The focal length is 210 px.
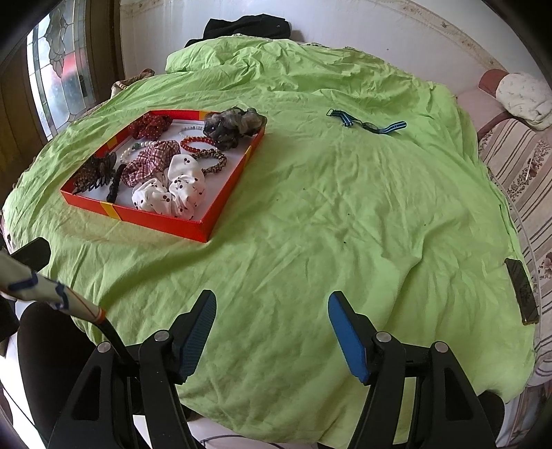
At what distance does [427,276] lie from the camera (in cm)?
20.1

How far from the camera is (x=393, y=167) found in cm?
34.6

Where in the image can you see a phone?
(523, 289)

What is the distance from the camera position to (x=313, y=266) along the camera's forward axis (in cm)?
20.0

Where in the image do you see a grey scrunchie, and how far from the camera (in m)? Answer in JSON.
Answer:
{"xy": [233, 126], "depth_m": 0.257}

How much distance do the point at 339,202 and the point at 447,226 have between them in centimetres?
20.1

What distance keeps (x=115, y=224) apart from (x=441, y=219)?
47.6 centimetres

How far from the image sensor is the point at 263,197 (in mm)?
251

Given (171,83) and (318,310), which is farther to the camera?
(171,83)

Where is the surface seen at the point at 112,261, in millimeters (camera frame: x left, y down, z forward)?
(157, 23, 164)

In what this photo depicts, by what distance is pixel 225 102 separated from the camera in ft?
1.438

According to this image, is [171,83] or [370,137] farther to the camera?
[171,83]

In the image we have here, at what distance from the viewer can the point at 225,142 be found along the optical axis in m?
0.287

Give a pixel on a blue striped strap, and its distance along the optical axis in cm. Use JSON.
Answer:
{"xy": [365, 122], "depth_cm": 45.6}

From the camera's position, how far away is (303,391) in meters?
0.134

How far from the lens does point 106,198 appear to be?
217mm

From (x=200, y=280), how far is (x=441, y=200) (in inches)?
16.51

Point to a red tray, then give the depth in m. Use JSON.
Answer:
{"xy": [162, 221], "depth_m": 0.188}

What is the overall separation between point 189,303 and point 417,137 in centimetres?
62.4

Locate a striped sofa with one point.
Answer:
(516, 155)

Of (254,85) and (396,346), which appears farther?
(254,85)

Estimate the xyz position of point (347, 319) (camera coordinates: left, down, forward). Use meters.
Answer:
(-0.034, 0.037, 0.088)
